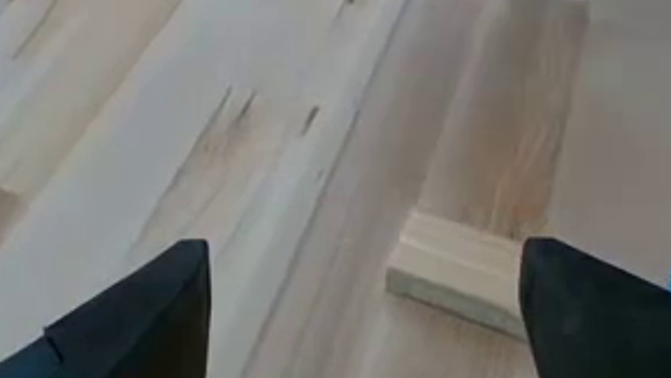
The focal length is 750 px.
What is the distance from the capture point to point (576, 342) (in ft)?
0.300

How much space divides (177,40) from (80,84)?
0.046 m

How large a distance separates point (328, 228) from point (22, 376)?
19.8 cm

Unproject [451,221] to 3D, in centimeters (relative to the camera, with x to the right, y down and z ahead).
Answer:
(3.7, 1.0, 24.5)

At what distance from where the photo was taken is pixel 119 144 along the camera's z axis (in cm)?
28.5

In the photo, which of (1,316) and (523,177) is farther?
(523,177)

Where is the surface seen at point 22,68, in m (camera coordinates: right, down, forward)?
(-0.134, -0.052, 0.311)

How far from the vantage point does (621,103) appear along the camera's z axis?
298 mm

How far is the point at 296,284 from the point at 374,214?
0.127 feet

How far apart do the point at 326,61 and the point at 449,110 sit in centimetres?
5.6

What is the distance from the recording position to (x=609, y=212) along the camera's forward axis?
266 mm

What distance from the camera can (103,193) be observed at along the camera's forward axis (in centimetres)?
27.1

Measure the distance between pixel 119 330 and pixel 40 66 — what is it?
267 millimetres

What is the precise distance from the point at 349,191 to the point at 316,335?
0.058m

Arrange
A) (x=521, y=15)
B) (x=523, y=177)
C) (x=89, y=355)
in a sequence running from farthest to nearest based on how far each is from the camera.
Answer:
(x=521, y=15) → (x=523, y=177) → (x=89, y=355)

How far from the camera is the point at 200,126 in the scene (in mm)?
291

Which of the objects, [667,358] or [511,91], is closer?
[667,358]

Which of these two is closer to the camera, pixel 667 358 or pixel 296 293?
pixel 667 358

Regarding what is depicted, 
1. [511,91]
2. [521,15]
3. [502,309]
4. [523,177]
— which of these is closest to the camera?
[502,309]

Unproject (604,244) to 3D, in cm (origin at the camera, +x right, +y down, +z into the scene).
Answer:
(9.0, 1.8, 25.8)

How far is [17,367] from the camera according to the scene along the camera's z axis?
68mm

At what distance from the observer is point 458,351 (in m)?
0.234

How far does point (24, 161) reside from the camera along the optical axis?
0.918 ft
